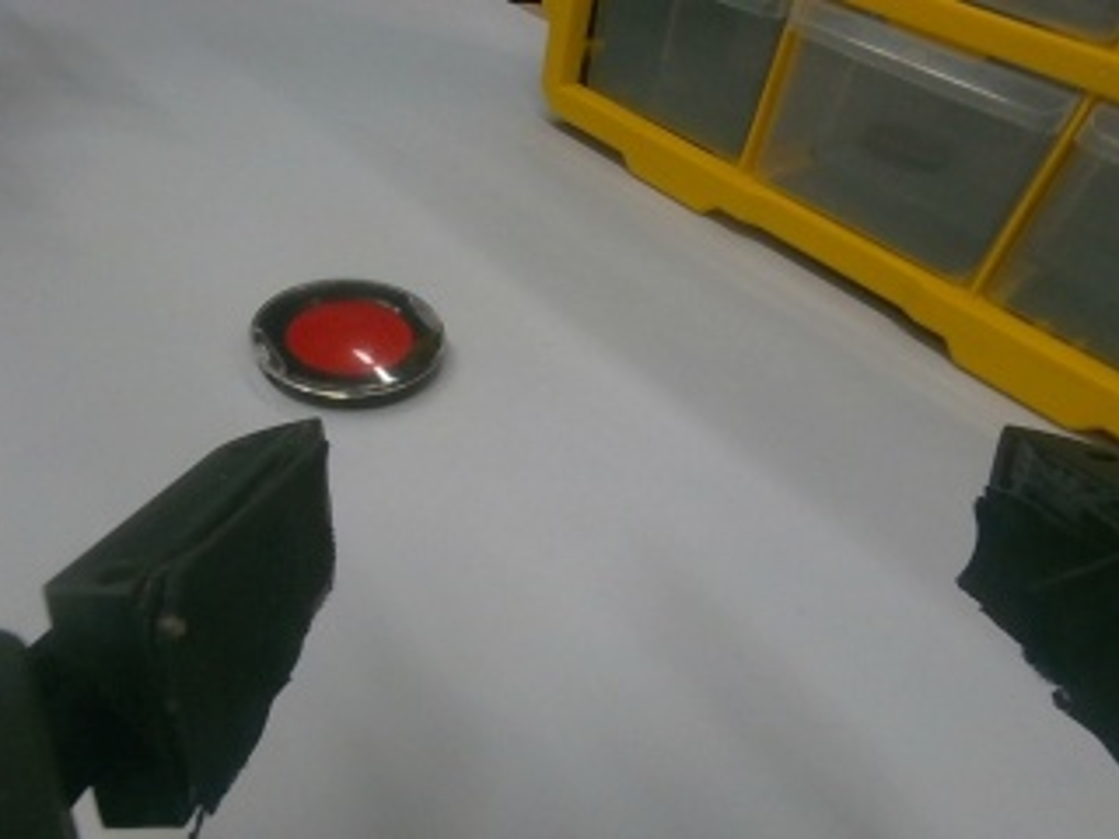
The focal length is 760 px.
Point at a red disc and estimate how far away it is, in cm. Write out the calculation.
Location: (347, 337)
Endpoints: (284, 337), (414, 337)
Span in pixels = 414 - 284 = 130 px
Physical span ≈ 4.1 cm
Distance = focal length * physical span / span in pixels = 760 * 4.1 / 130 = 24.0 cm
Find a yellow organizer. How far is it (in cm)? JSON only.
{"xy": [1033, 166], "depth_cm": 27.9}
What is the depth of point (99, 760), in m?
0.062
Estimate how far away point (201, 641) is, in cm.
6.4
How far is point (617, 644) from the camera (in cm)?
18.7
